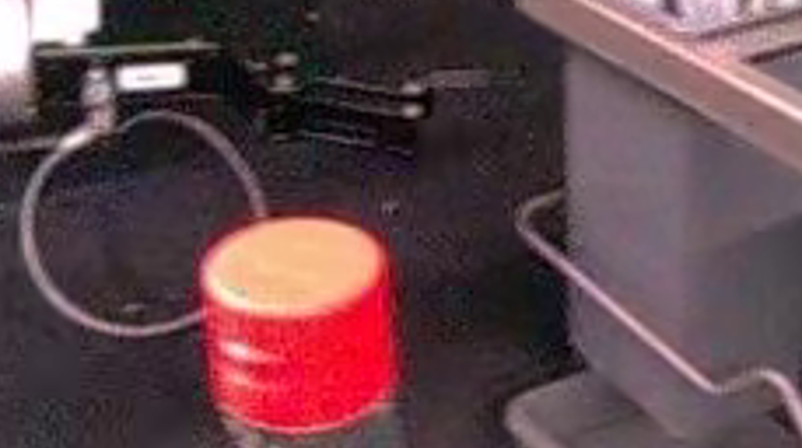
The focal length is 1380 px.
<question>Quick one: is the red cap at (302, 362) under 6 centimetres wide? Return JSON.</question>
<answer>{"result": true}</answer>
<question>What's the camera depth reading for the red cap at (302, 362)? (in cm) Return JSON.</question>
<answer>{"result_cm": 20.9}</answer>
